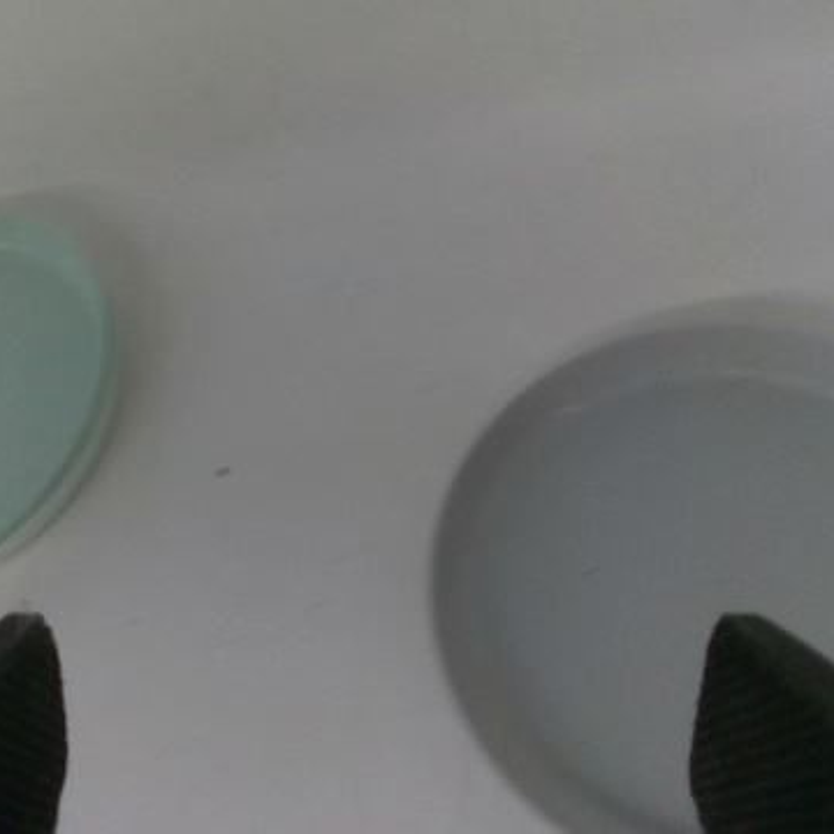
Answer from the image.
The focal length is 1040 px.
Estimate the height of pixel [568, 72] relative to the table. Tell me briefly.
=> Its height is 0 mm.
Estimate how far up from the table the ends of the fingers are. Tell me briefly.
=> The drop is 231 mm.
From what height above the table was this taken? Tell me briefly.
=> The camera is at 348 mm.
